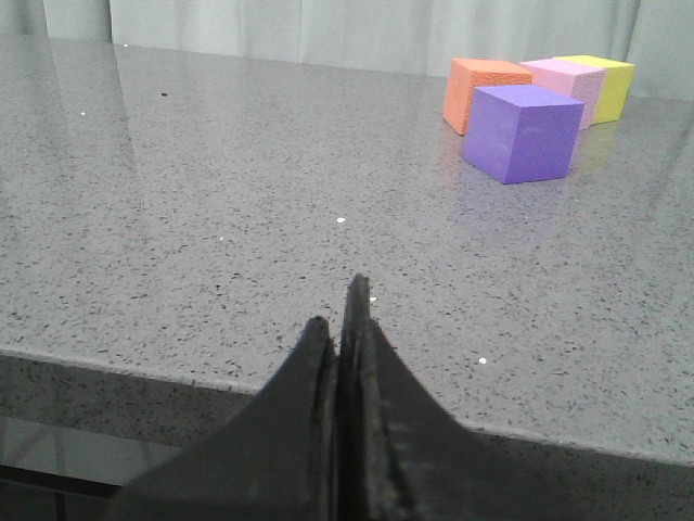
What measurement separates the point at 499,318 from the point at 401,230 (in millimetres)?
93

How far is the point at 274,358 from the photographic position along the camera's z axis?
21.7cm

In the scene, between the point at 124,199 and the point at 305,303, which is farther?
the point at 124,199

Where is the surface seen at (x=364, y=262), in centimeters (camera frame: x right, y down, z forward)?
(0.9, 1.4, 29.1)

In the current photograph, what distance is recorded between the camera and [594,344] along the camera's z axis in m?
0.240

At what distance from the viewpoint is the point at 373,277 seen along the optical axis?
27.7 centimetres

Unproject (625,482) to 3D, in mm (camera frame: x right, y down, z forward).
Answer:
(97, 86, 188)

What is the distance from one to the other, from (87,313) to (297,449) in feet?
0.667

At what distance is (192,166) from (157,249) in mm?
124

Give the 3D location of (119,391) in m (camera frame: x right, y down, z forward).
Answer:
(-0.089, 0.060, 0.209)

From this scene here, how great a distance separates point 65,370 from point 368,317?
15.4 cm

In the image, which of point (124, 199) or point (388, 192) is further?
point (388, 192)

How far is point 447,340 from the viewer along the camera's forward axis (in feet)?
0.772

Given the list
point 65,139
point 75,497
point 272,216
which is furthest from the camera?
point 65,139

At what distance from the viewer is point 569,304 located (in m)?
0.267

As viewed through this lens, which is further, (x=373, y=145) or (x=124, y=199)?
(x=373, y=145)

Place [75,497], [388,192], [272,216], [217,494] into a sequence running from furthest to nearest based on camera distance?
[388,192]
[272,216]
[75,497]
[217,494]

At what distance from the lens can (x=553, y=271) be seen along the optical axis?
0.294 metres

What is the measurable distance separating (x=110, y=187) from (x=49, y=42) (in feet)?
1.886

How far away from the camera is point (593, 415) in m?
0.202

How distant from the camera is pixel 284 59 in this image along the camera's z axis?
0.781 m

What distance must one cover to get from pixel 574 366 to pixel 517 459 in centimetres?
5.4

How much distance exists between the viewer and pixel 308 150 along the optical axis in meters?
0.445
